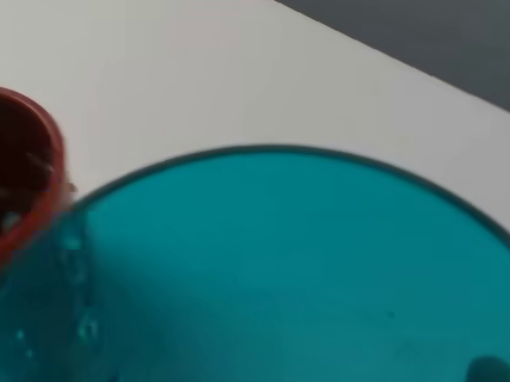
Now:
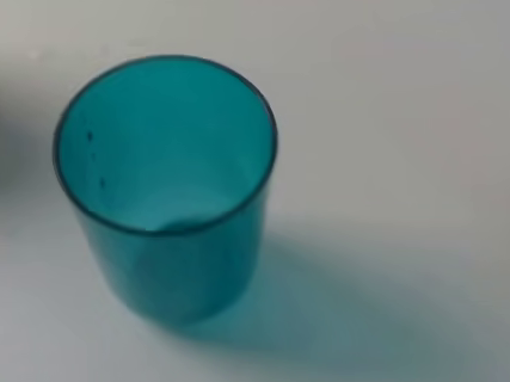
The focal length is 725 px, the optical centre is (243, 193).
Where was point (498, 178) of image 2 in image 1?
out of view
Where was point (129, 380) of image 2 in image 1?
out of view
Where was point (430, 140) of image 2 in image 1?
out of view
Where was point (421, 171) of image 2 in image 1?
out of view
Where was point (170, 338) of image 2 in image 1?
out of view
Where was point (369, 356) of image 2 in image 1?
out of view
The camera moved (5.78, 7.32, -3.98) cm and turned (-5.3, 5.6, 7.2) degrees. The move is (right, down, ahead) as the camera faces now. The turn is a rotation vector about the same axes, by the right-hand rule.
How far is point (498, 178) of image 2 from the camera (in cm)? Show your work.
Same point in image 1: out of view, so can't triangulate
Estimated depth ≈ 35.1 cm
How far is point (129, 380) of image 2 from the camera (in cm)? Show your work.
Same point in image 1: out of view, so can't triangulate
Estimated depth ≈ 29.9 cm
